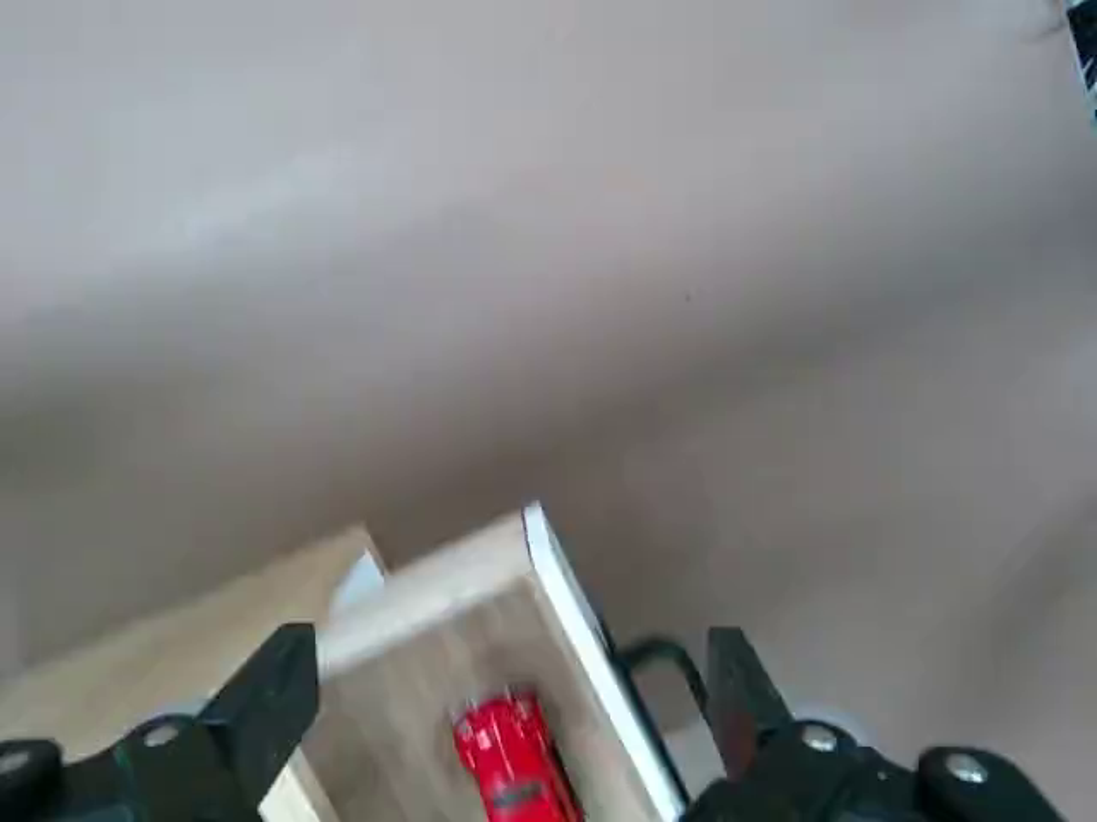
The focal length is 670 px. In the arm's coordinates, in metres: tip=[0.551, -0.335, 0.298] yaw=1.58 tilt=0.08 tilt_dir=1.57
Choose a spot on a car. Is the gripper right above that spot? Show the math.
Car: at (509, 773)
Going straight down, the gripper lands at: (509, 440)
Gap right in the picture ≈ -0.002 m
Gap up in the picture ≈ -0.137 m
Picture right, in the arm's axes = (cos(yaw), sin(yaw)) = (cos(1.58), sin(1.58)) = (-0.009, 1.000)
Picture up, in the arm's axes = (-sin(yaw), cos(yaw)) = (-1.000, -0.009)
Move = gap right * picture right + gap up * picture up = -0.002 * (-0.009, 1.000) + (-0.137) * (-1.000, -0.009) = (0.137, -0.001) m
Target = tip + move = (0.551, -0.335) + (0.137, -0.001) = (0.688, -0.336) m
Distance to move = sqrt(0.137^2 + (-0.001)^2) = 0.137 m
Lined up (within 0.02 m)? 0.137 >= 0.02, so no
